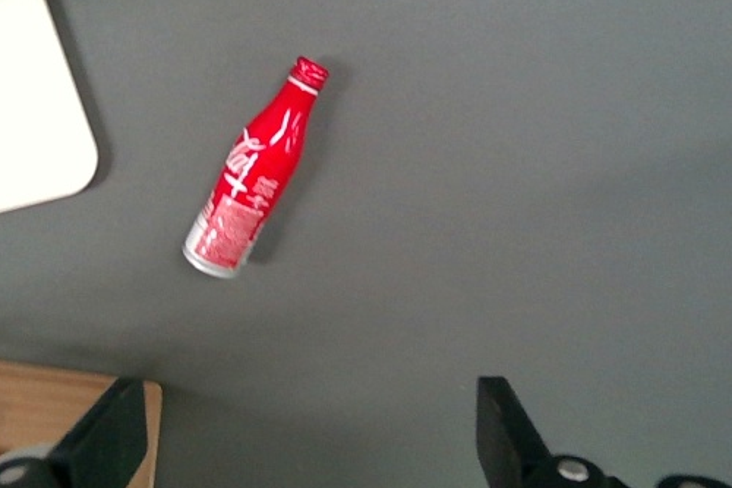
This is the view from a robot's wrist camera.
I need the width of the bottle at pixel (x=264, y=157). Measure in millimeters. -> About 50 millimeters.
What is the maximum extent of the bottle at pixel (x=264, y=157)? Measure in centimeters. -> About 18.9 centimeters.
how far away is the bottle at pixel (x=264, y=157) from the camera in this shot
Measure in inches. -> About 17.1 inches.
